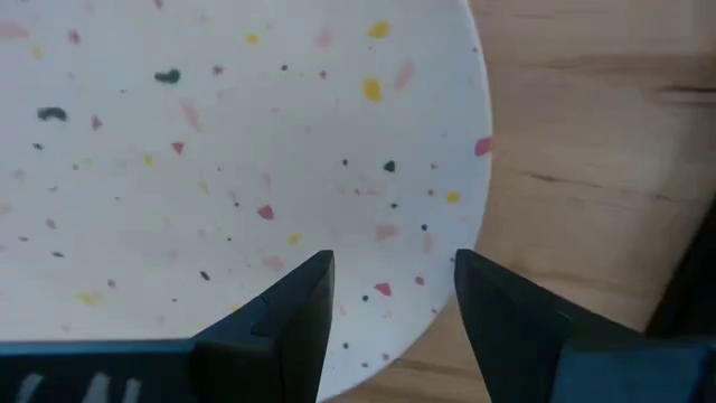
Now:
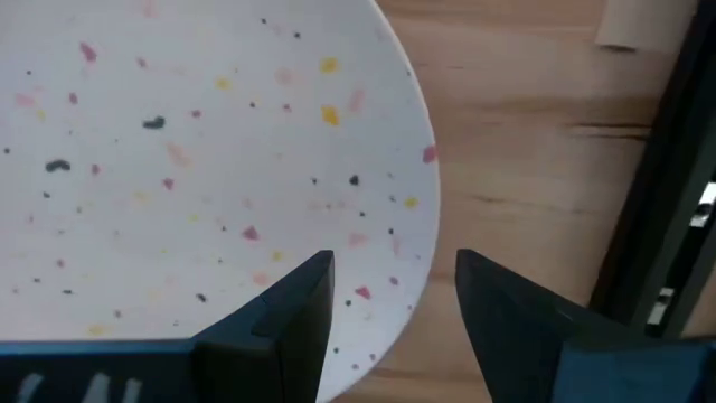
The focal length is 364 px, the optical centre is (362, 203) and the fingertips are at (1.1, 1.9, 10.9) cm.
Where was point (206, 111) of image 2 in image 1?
[229, 68]
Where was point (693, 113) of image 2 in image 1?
out of view
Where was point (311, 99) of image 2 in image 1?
[353, 68]
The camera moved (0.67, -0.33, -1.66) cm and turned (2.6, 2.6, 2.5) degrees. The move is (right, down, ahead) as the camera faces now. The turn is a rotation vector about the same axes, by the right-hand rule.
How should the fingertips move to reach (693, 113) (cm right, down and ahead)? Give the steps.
Match in image 1: out of view, so can't triangulate
Depth ≈ 11.0 cm
Right of the camera = (x − centre x) × depth ÷ focal length = (693 − 362) × 11.0 ÷ 364 = 10.0 cm
Down from the camera = (y − centre y) × depth ÷ focal length = (113 − 203) × 11.0 ÷ 364 = -2.7 cm
From the fingertips = (right, down, depth) − fingertips = (10.0, -2.7, 11.0) − (1.1, 1.9, 10.9) = (8.9, -4.6, 0.1) cm
If I closed now, would that point be between the fingertips? no
